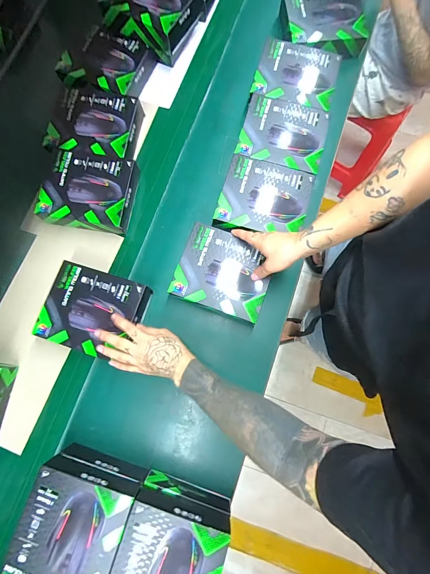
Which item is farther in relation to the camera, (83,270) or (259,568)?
(259,568)

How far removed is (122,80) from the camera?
2.164 ft

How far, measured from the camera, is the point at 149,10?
2.048 feet

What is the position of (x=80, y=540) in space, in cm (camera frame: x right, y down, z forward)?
(-20.2, 38.0, 44.2)

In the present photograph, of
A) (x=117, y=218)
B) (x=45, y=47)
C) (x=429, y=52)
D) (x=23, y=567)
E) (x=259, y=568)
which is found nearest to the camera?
(x=23, y=567)

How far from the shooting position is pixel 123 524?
1.452 ft

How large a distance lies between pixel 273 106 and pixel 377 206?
15.30 inches

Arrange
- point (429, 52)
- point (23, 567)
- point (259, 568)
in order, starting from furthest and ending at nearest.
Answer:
point (259, 568) > point (429, 52) > point (23, 567)

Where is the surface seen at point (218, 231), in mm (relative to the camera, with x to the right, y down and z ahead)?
(7, -113, 593)

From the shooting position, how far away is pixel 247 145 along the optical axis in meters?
0.626

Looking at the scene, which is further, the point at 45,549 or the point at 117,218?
the point at 117,218

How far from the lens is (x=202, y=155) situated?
0.692 metres

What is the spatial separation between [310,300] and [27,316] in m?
1.080

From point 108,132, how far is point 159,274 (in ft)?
1.090

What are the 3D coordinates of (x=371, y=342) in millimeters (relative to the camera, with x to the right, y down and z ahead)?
(200, 70, 371)

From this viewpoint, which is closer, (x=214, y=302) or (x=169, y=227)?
(x=214, y=302)

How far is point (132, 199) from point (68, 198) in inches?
5.11

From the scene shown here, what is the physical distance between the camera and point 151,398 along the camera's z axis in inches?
22.89

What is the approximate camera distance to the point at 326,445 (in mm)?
319

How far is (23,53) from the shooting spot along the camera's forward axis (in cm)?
77.8

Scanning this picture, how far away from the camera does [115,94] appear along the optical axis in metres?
0.656

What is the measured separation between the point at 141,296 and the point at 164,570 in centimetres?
42.8

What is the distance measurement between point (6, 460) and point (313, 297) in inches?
46.09
